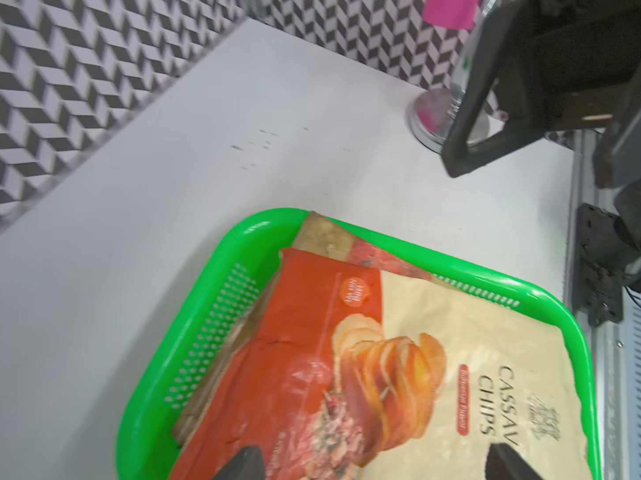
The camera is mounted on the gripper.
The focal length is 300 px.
Q: Advance the TCP 40 cm along its approach direction: would it remain short of the green basket at (485, 271)?
A: no
Q: Tell me whether the green basket at (485, 271) sits left of the fingers.
A: no
